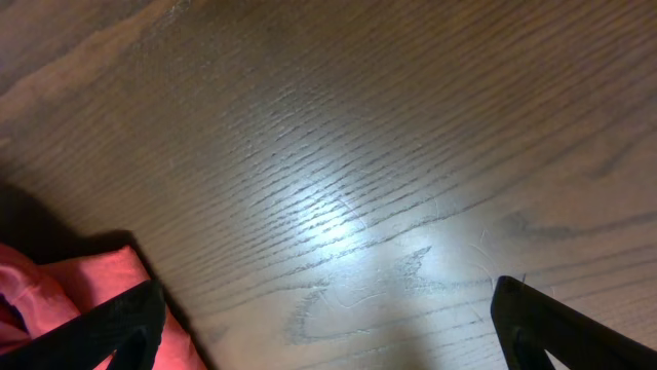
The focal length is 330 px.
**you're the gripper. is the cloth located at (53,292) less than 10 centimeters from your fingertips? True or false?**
False.

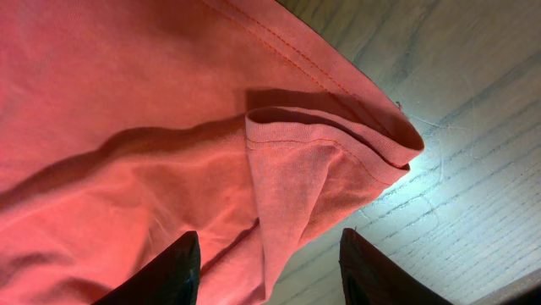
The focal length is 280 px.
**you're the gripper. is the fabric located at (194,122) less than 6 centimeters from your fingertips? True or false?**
False.

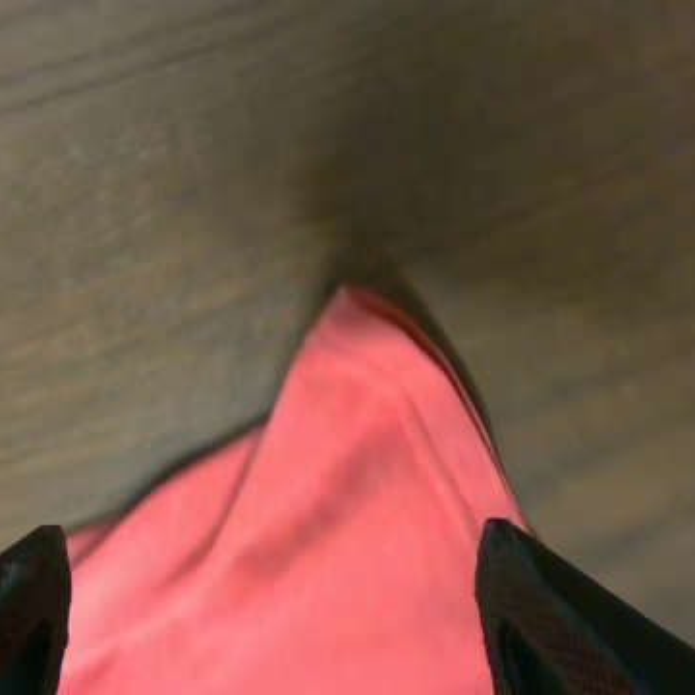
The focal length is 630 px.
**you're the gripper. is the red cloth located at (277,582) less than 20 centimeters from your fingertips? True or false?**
True.

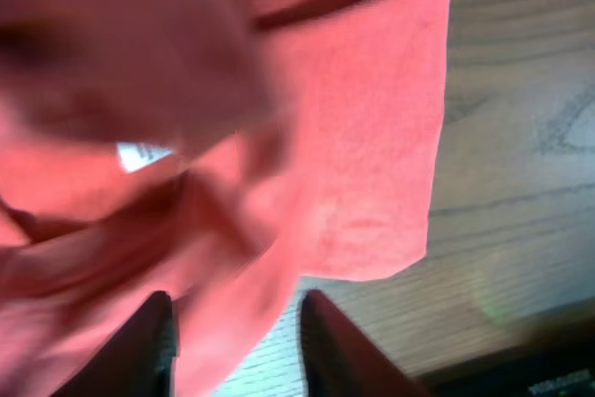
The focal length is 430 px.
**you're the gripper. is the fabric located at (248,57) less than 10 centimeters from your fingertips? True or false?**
True.

